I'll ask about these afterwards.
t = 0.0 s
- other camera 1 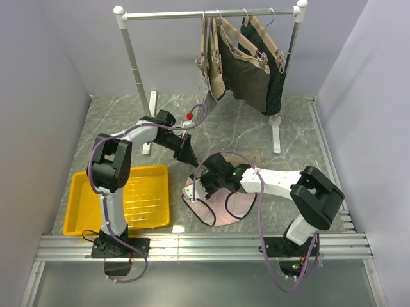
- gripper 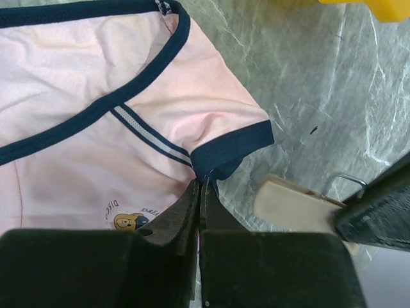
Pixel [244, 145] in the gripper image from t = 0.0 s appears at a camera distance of 15.9 cm.
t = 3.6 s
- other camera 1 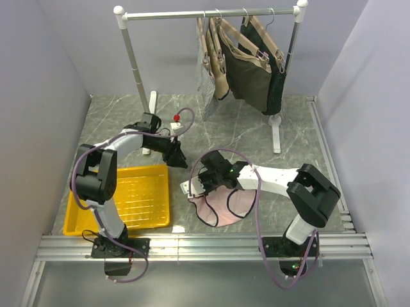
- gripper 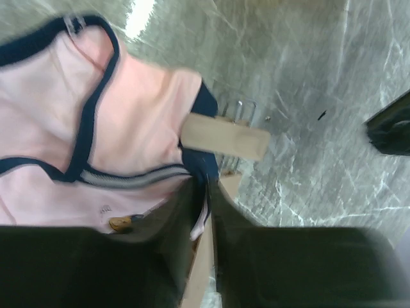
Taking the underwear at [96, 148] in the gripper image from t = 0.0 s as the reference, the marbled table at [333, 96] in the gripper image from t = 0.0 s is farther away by 9.6 cm.
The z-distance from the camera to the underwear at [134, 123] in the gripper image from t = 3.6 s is 13.5 cm.
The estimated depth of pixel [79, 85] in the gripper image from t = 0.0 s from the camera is 13.4 cm.
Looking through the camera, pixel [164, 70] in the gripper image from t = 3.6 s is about 14.2 cm away.
